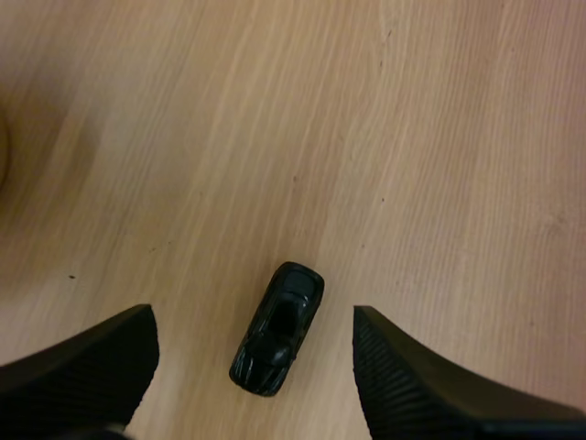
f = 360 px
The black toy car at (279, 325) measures 27 mm across.
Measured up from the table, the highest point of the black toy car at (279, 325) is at 20 mm.
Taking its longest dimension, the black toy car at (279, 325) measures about 66 mm.
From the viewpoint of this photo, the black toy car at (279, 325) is 174 mm away.
